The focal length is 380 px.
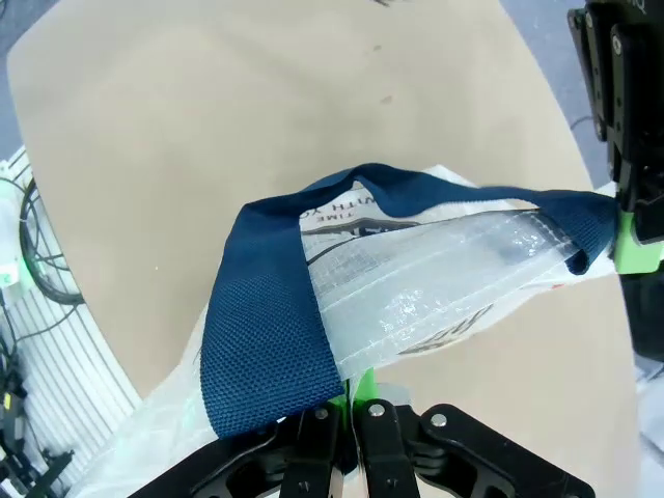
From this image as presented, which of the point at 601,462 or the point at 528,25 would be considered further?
the point at 528,25

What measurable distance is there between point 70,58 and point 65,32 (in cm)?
5.3

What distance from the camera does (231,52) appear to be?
1.221 ft

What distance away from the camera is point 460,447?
0.08 metres

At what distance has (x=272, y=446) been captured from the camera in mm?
89

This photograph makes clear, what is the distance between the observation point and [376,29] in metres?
0.38

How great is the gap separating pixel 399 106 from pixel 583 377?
408 millimetres

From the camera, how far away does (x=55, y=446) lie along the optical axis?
54.0cm

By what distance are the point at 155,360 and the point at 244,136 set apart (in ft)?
0.90

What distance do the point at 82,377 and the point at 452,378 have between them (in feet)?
1.96

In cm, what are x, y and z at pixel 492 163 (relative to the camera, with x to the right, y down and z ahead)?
(17.1, -10.3, 38.5)

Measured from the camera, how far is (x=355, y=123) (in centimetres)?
38.1

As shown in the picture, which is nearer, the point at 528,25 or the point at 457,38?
the point at 457,38

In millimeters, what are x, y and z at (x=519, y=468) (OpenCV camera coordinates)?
(42, 49, 71)

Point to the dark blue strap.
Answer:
(272, 311)

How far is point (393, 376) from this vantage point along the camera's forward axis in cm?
39.7

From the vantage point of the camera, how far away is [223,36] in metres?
0.37

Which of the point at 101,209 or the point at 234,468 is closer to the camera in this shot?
the point at 234,468
